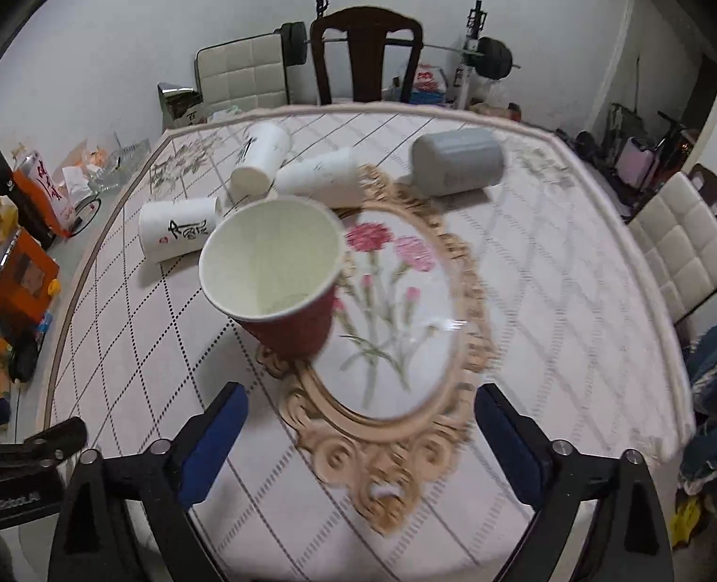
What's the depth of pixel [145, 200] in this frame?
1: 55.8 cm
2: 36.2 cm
2
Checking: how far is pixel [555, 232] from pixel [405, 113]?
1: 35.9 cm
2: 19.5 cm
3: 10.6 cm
1
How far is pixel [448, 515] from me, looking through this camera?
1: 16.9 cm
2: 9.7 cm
1
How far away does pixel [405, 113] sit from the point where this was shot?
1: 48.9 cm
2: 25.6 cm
1
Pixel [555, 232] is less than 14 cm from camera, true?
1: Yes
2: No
2
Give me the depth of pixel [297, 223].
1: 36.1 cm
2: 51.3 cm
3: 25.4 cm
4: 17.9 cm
4
